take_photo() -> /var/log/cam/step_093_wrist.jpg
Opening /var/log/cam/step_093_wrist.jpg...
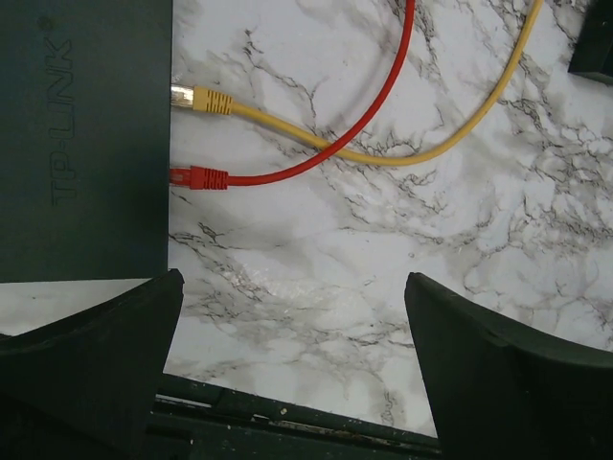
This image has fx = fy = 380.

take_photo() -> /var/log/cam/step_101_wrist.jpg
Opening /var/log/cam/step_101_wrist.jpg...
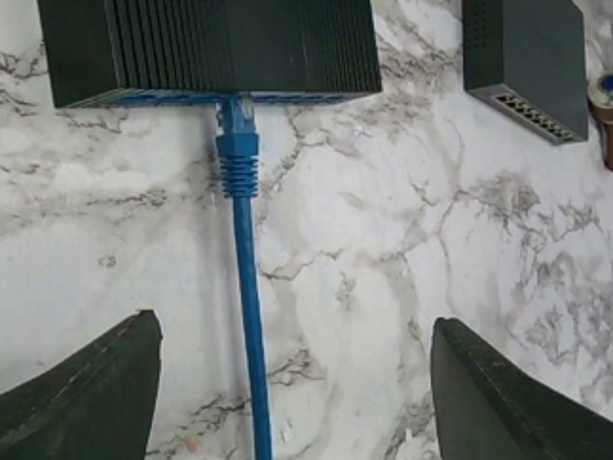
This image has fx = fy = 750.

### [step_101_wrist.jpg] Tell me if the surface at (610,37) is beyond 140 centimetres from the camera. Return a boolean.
False

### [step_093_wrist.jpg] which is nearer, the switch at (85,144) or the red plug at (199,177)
The switch

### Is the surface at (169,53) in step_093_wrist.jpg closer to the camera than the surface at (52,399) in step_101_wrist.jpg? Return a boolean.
False

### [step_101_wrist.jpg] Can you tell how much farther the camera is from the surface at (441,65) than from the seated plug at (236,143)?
16.5 centimetres

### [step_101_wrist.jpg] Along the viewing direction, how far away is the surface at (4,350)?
19.7 centimetres

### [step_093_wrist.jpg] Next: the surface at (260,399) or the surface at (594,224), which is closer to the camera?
The surface at (260,399)

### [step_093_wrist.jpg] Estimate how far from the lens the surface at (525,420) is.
6.8 centimetres

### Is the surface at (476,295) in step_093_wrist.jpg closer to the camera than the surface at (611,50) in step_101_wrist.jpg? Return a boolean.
True

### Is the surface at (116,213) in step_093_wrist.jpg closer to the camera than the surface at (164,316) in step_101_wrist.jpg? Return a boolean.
True

